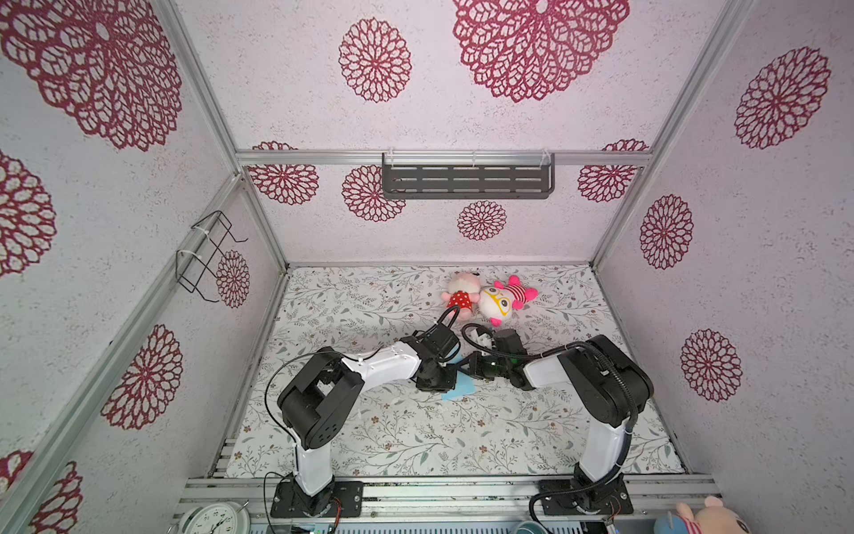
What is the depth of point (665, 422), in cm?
91.7
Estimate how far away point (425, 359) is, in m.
0.668
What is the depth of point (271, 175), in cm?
100.5
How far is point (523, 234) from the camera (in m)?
1.193
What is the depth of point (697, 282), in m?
0.830
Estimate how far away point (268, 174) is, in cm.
100.2
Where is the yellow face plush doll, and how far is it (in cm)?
(497, 302), 102.3 cm
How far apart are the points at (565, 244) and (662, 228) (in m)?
0.329
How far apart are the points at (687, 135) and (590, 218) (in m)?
0.337
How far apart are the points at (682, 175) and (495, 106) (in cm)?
52.8
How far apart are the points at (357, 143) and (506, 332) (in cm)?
66.1
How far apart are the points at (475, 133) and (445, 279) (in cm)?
48.6
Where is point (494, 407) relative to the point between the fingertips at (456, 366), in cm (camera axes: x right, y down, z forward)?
9.7, 9.7, -7.4
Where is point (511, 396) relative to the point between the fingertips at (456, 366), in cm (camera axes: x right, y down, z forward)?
14.8, 7.4, -5.4
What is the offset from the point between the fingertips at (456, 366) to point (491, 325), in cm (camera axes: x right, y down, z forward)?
11.7, -11.2, 6.5
